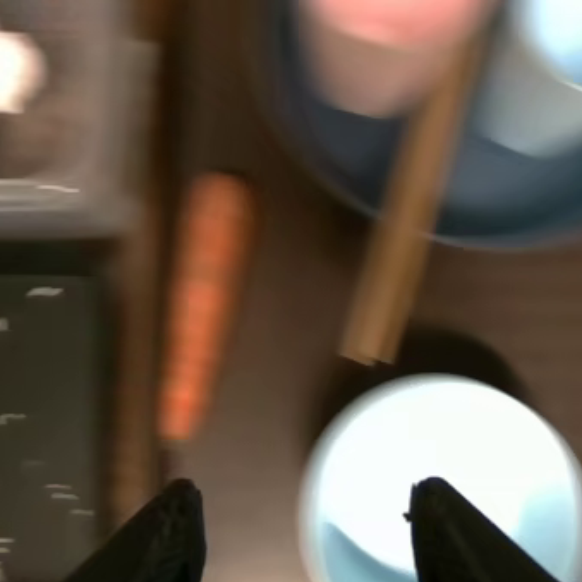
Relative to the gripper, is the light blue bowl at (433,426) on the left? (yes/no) No
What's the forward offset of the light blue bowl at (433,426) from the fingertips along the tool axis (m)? 0.148 m
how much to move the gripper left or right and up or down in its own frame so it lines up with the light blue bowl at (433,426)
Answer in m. 0.064 m to the right, 0.098 m down
